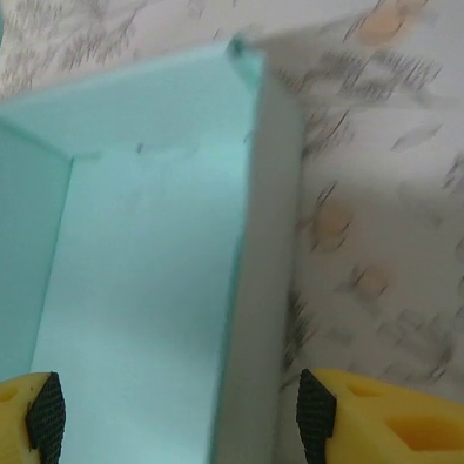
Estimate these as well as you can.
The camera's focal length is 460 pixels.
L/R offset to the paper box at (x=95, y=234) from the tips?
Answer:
31mm to the left.
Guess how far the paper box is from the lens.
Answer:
177mm.
